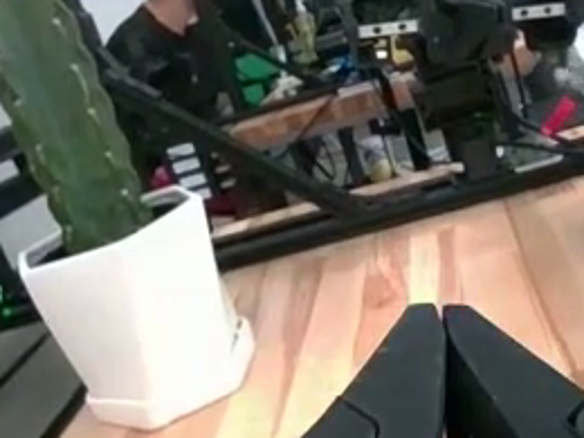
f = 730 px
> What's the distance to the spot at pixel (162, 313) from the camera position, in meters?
I'd say 0.512 m.
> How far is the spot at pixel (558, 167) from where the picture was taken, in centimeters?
72.0 cm.
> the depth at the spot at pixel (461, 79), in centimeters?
It's roughly 69.1 cm from the lens.
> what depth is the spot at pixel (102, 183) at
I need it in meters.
Looks like 0.526 m.
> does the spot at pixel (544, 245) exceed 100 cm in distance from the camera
no
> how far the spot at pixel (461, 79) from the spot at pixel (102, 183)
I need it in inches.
They're about 13.9 in apart.
